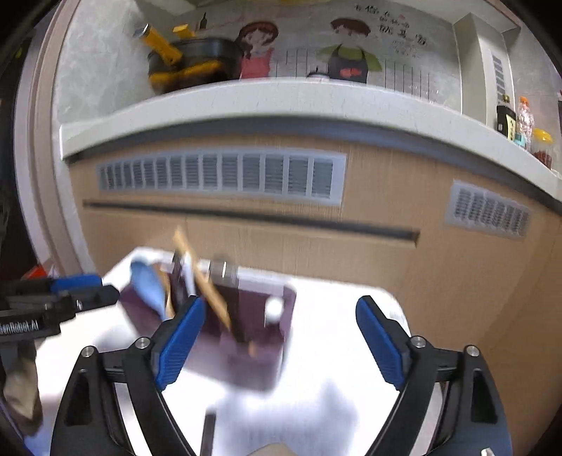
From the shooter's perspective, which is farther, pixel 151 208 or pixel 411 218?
pixel 151 208

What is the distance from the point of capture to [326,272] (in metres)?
0.390

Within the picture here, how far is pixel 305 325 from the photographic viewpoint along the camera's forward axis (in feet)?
0.985

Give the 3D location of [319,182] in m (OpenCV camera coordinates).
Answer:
(0.061, -0.086, 0.321)

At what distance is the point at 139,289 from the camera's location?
0.690 feet

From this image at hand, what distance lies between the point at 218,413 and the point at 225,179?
34.3 cm

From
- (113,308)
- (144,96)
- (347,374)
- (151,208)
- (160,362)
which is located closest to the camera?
(160,362)

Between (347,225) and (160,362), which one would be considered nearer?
(160,362)

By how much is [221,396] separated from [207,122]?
39.6 centimetres

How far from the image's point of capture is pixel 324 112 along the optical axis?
25.1 centimetres

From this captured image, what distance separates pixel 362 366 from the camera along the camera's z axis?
23.2 centimetres

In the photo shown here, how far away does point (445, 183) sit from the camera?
10.68 inches

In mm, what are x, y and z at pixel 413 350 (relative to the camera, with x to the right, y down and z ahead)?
(53, 44, 64)

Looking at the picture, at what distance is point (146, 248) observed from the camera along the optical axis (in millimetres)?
465

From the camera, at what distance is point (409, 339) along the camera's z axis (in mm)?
71

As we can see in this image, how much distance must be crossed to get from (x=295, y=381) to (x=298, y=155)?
0.311 m

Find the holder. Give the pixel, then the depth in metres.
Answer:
[246,333], 0.240 metres

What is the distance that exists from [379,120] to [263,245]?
0.931ft
